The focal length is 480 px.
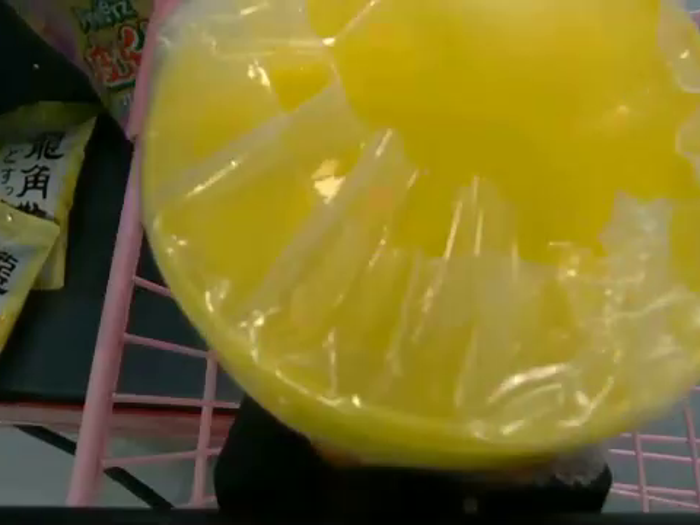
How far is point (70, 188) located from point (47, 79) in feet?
0.374

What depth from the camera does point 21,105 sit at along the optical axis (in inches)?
19.25

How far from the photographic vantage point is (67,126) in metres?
0.459

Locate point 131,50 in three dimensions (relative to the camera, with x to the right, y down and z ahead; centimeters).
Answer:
(-13.5, -13.2, 29.3)

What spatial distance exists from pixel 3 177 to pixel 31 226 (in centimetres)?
7.2

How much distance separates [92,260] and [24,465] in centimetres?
78.3

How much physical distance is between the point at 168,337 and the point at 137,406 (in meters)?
0.061

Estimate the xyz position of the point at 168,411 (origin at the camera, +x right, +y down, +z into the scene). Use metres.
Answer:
(-0.146, 0.121, 0.381)

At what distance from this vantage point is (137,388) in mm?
384

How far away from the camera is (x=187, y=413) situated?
38.0 cm

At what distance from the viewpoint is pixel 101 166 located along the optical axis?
0.453m

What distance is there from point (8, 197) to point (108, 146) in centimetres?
10.5

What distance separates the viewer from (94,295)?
1.372 ft

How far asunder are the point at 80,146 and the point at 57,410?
0.241 metres

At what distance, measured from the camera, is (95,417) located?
0.142 metres

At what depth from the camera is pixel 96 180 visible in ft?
1.477

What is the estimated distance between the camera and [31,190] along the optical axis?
0.440 metres

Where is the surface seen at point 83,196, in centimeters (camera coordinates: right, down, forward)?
(-25.3, -6.3, 44.8)
